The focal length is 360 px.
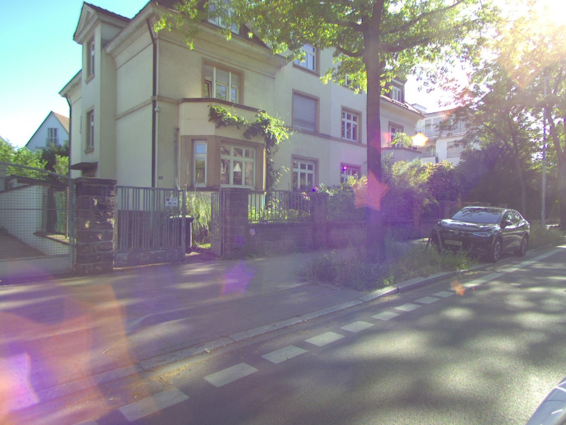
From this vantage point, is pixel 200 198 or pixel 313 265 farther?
pixel 200 198

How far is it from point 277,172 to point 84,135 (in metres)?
9.54

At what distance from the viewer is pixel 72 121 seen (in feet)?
70.9

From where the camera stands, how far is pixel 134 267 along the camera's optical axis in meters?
7.74

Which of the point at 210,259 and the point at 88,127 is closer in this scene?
the point at 210,259

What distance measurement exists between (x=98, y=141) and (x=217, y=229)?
9.39 m

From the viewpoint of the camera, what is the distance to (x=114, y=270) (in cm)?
726

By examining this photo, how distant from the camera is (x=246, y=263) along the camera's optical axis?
27.6ft

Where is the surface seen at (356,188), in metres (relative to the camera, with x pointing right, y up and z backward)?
(2.63, 0.82, -12.93)

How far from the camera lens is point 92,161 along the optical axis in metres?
15.6

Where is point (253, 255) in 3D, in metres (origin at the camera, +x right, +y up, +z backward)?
(-0.78, -1.09, -9.55)

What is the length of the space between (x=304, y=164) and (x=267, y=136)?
16.6 ft

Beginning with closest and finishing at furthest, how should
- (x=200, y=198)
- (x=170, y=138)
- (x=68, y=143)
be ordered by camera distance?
(x=200, y=198), (x=170, y=138), (x=68, y=143)

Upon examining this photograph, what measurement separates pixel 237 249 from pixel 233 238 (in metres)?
0.31

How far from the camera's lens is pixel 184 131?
43.5ft

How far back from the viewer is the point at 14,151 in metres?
24.7

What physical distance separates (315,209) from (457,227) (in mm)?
4310

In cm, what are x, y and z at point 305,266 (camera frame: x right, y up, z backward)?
(51, -118, -829)

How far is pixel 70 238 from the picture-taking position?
783 cm

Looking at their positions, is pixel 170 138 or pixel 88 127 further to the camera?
pixel 88 127

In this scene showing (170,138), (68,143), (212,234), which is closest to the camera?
(212,234)

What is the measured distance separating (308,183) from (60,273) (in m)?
13.4

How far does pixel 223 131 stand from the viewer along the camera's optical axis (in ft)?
44.3
